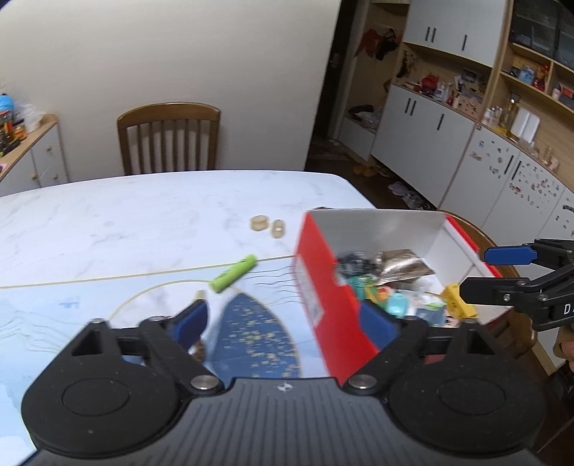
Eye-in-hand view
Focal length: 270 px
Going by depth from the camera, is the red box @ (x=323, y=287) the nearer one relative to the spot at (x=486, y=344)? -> no
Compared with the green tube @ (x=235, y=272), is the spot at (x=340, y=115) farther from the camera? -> yes
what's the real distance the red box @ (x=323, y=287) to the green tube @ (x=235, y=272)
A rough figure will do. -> Roughly 132 mm.
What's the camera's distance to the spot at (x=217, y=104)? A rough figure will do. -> It's about 1106 mm away.
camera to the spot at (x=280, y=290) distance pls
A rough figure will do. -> Somewhere near 376 mm.
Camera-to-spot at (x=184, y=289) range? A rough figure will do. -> Estimated at 346 mm.
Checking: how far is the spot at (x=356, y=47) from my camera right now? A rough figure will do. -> It's 2374 mm away.
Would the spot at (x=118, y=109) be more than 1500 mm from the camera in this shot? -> no
